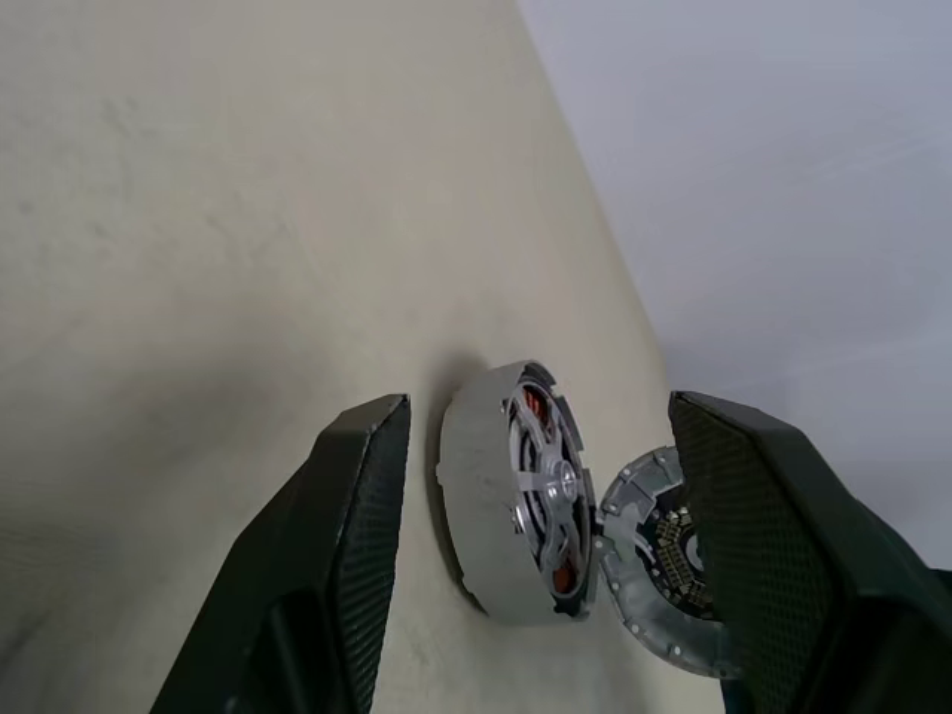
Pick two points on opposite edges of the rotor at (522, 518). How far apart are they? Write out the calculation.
Actual size ~ 8.7 cm
Edges: (490, 369), (545, 622)
Size in the image = sqrt((545 - 490)**2 + (622 - 369)**2) = 259 px
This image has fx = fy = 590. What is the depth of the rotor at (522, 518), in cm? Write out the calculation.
Depth = focal length * actual size / size in the image = 590 * 8.7 / 259 = 19.8 cm
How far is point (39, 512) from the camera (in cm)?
8.5
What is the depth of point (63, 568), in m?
0.086
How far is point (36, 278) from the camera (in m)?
0.094
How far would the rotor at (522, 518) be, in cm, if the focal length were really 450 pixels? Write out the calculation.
Depth = focal length * actual size / size in the image = 450 * 8.7 / 259 = 15.1 cm
